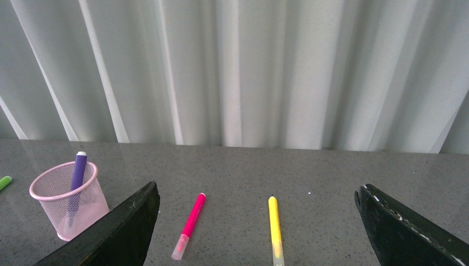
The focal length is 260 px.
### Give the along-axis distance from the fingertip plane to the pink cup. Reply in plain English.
Along the gripper's pointing direction, the pink cup lies ahead of the fingertips by 19.3 centimetres.

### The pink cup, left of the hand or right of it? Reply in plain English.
In the photo, the pink cup is found to the left of the gripper.

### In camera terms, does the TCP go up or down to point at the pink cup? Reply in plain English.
In the camera picture, the vertical way to aim at the pink cup is down.

